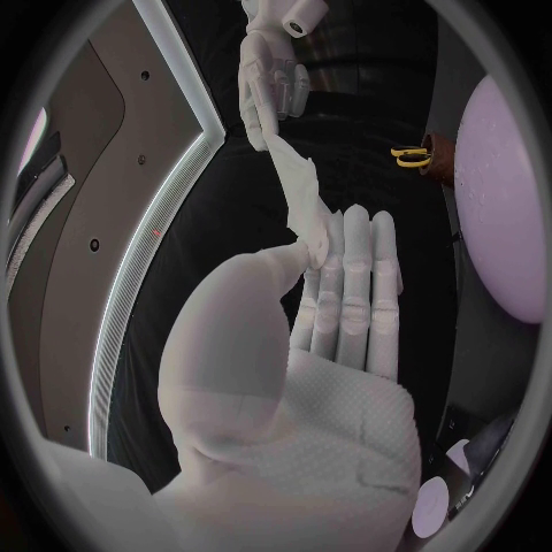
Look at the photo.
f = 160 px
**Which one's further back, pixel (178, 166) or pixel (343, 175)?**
pixel (178, 166)

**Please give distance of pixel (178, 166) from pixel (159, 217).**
0.402 meters

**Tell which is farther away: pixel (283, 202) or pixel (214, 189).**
pixel (214, 189)

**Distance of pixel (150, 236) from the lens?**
1.053 meters

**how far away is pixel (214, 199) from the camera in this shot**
1.016 meters

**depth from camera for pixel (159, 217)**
1.079 meters

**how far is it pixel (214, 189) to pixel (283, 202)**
0.633 meters

